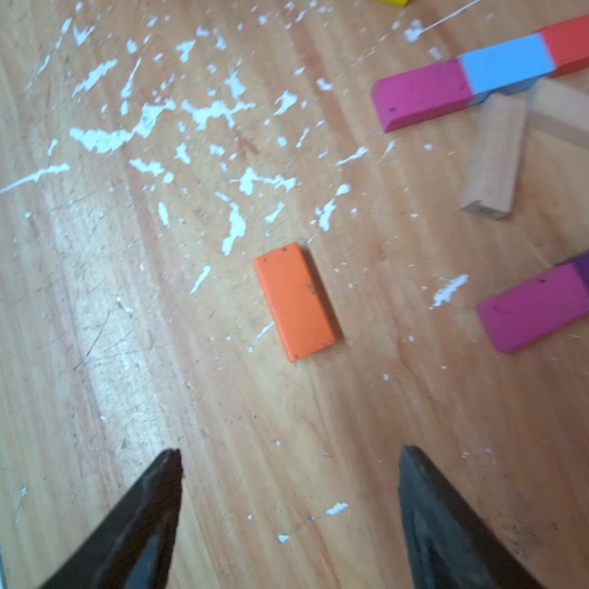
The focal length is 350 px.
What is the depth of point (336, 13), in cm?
25.6
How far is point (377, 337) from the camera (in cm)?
22.0
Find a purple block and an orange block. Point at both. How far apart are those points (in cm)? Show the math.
Purple block: pixel (535, 308), depth: about 21.0 cm
Orange block: pixel (306, 334), depth: about 20.5 cm
Difference across the image: about 13.9 cm
Depth difference = 21.0 - 20.5 = 0.5 cm
Total distance = sqrt(difference across the image^2 + depth difference^2) = sqrt(13.9^2 + 0.5^2) = 13.9 cm
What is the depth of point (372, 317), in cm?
22.2
